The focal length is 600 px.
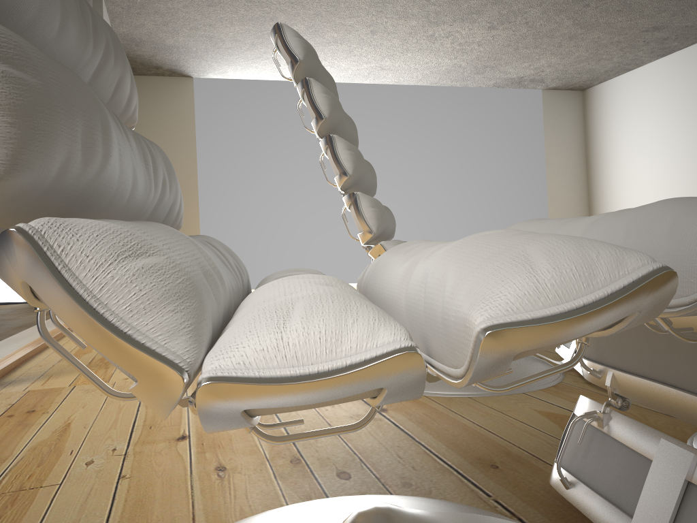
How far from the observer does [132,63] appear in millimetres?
6292

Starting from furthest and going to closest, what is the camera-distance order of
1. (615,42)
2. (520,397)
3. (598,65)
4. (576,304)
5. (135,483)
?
(598,65) > (615,42) > (520,397) > (135,483) > (576,304)

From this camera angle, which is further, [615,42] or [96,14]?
[615,42]

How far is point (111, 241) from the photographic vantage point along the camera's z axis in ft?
1.09

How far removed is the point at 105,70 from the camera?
0.66 m

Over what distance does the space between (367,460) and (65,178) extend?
32.5 inches

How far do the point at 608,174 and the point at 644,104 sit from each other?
1.02m

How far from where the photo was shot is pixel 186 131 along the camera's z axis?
6826 millimetres

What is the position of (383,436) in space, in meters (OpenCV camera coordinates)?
(0.07, 0.38, 1.19)

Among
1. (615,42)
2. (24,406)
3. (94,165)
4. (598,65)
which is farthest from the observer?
(598,65)

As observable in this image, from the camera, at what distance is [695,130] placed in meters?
6.57

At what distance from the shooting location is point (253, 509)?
88 cm

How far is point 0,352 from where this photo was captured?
211 cm

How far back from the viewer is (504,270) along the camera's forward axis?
0.36 metres

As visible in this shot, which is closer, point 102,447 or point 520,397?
point 102,447

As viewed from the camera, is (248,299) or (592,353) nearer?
(248,299)

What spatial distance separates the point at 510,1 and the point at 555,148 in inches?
135

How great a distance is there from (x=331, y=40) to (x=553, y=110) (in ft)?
12.2

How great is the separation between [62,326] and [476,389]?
48.0 inches

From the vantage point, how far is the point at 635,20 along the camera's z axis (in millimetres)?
5731

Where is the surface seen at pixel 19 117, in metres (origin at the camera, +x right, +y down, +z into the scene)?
(-0.18, -0.07, 0.33)

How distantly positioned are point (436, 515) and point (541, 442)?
0.56 m

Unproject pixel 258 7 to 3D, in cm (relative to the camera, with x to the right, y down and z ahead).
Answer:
(-75, -197, 503)
